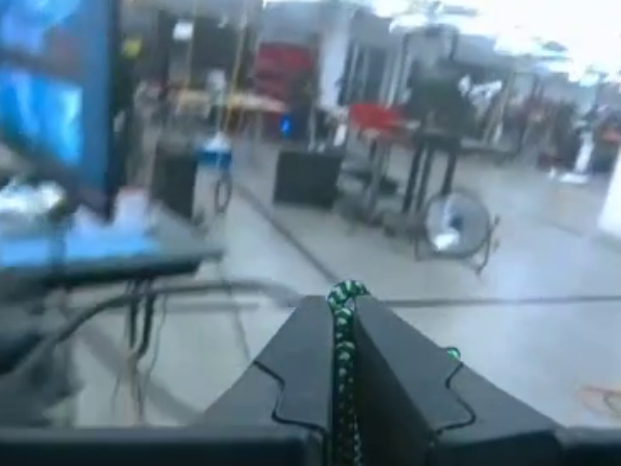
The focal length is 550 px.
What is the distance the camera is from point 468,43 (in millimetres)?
4900

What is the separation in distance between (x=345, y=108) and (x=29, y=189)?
13.538 feet

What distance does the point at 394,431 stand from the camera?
7.3cm

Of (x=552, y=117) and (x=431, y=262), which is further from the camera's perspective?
(x=552, y=117)

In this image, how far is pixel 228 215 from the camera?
428.1 centimetres

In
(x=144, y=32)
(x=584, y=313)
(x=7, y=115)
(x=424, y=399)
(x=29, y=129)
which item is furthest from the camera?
(x=144, y=32)

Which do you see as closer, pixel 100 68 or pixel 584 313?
pixel 100 68

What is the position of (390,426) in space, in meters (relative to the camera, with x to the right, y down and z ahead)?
(0.011, 0.026, 0.074)

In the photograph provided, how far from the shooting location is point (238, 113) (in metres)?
4.847

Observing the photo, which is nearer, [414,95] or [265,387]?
[265,387]

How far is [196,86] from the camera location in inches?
184.52

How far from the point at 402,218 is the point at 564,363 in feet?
6.239

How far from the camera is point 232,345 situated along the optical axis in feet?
8.585

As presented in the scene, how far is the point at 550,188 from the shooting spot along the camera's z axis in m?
5.272

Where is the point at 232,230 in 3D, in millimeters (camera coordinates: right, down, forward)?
(-575, -19, 3982)

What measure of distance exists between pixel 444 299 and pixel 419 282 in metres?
0.243

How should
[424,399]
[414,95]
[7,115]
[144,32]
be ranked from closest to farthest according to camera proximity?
[424,399] < [7,115] < [144,32] < [414,95]

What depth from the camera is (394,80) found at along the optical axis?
16.219 feet

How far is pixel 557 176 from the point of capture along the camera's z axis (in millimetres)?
5269

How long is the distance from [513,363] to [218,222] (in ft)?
7.395

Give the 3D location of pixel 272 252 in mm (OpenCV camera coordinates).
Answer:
(-262, 131, 3745)

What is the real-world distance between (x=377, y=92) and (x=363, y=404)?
5.071 metres

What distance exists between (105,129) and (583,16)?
5209 mm
